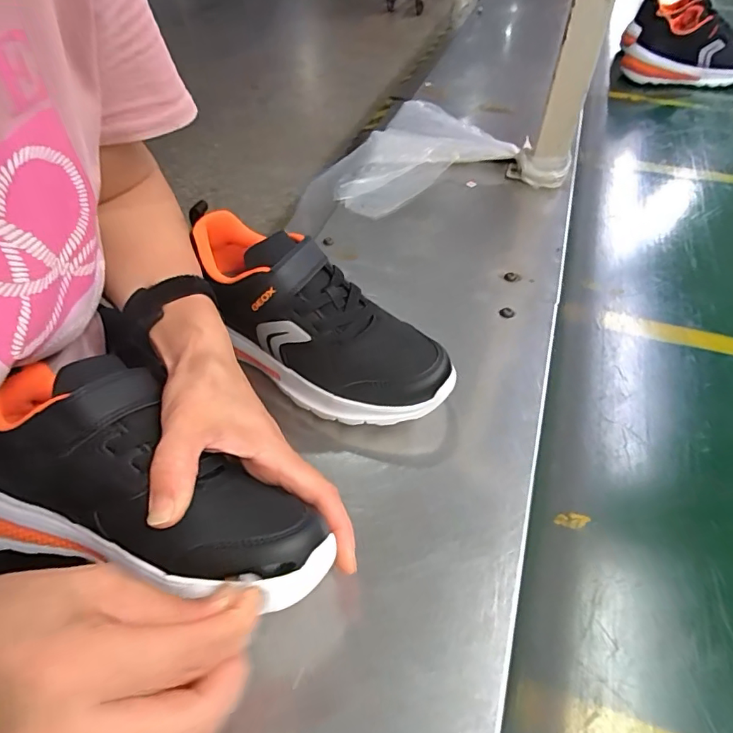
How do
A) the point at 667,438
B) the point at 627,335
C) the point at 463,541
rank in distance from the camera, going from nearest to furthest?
the point at 463,541 → the point at 667,438 → the point at 627,335

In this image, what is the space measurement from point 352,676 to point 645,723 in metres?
0.172

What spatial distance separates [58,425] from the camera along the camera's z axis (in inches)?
9.99

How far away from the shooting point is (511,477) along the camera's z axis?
0.363m

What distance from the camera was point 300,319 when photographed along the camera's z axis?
0.364 m

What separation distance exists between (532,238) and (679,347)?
199 mm

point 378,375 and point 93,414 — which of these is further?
point 378,375

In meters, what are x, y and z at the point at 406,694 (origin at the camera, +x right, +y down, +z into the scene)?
(0.022, 0.179, 0.272)

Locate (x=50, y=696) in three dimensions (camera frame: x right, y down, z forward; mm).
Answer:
(-102, 106, 161)

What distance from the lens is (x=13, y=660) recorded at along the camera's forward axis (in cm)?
16.5

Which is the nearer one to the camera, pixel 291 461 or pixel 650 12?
pixel 291 461

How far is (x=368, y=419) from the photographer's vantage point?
0.373 meters

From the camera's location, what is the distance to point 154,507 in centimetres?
23.7

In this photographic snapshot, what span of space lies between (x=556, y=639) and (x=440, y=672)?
0.088 m

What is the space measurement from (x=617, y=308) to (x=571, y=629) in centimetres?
34.2

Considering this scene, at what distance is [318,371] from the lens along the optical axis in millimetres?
372

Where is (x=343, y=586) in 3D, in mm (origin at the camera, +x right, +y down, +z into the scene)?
(-14, 136, 307)

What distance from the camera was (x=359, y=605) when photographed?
30.1 centimetres

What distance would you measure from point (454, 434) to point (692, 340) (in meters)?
0.288

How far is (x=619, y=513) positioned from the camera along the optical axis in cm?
38.2

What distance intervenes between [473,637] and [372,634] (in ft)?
0.196

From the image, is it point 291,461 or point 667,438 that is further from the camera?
point 667,438

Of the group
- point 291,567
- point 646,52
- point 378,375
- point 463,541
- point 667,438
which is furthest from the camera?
point 646,52
